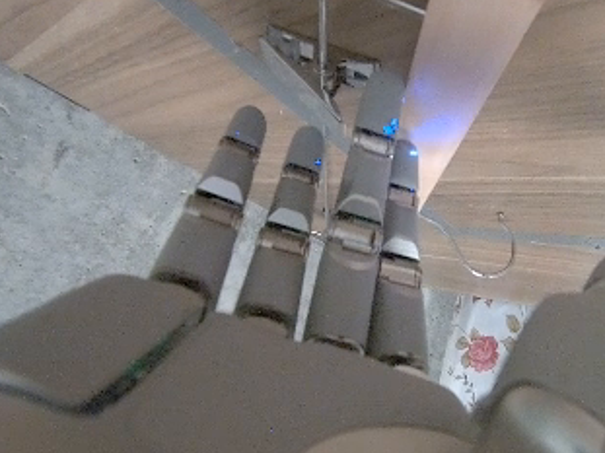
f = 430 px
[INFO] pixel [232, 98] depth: 26.4cm
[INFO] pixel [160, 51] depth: 24.5cm
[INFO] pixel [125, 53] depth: 26.4cm
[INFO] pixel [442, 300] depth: 65.4cm
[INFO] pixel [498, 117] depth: 18.0cm
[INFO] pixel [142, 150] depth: 41.7cm
